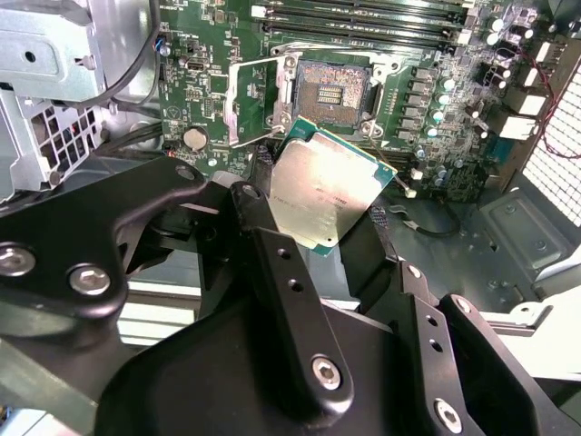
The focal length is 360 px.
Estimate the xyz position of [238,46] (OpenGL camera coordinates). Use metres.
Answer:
(-0.040, 0.132, -0.279)

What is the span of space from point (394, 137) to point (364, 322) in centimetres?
25.8

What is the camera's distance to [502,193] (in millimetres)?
312

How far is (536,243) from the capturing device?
9.75 inches

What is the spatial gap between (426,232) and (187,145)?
8.94 inches

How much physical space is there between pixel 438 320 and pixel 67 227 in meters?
0.092

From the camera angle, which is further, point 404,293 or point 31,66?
point 31,66

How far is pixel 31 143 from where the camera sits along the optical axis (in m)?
0.244

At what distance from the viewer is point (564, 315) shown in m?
0.230

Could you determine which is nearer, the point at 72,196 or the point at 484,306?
the point at 72,196

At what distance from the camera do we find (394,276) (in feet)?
0.388

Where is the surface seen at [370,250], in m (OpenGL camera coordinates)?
(0.031, -0.013, -0.137)

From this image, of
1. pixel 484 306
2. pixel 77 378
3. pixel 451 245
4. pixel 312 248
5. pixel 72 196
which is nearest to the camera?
pixel 77 378

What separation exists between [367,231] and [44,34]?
21.0 centimetres

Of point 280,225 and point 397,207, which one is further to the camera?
point 397,207

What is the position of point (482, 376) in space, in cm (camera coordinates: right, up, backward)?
(5.2, -4.3, -9.6)

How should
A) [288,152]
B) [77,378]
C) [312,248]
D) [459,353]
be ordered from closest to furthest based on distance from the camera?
[77,378]
[459,353]
[288,152]
[312,248]

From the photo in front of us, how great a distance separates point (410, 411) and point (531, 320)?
0.706 feet

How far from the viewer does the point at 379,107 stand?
29.6 cm

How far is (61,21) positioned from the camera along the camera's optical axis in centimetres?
19.8

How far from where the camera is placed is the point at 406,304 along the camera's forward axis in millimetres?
99

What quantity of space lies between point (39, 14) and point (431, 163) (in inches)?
12.15

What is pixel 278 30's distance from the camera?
10.60 inches
